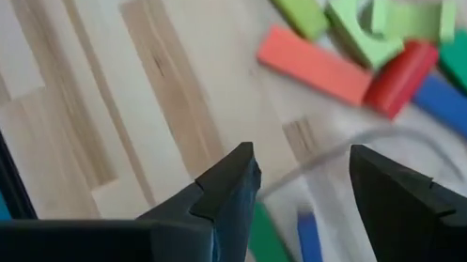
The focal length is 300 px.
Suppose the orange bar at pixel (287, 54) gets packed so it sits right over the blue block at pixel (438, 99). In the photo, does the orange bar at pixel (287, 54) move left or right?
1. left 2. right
2

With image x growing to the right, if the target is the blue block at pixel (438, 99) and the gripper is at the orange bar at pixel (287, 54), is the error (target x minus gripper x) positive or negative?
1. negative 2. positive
2

